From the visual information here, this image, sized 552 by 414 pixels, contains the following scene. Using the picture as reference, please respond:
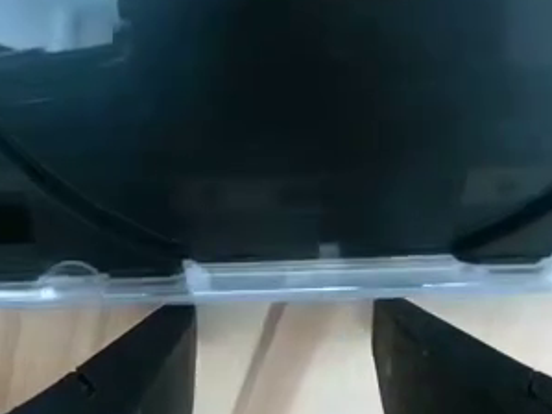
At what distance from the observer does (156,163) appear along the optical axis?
0.343ft

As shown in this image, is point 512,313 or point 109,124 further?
point 512,313

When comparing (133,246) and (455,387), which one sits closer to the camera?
(455,387)

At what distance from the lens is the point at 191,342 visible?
3.71 inches

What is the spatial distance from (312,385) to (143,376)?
5.8 centimetres

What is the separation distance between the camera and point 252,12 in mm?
97

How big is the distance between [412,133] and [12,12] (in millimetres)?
70

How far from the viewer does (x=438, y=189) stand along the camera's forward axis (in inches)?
4.48

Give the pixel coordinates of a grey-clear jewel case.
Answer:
[285,87]

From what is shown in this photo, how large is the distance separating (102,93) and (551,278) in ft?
0.306

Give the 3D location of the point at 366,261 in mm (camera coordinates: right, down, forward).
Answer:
(17, 11, 117)

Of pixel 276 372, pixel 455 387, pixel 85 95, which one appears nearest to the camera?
pixel 455 387

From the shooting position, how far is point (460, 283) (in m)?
0.120

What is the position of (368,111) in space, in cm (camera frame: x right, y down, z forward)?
(1.6, -1.7, 10.6)

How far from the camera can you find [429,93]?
0.349ft

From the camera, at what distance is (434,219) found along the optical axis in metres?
0.116

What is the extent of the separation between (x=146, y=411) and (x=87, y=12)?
0.062 meters

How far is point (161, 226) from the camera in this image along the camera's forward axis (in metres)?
0.109
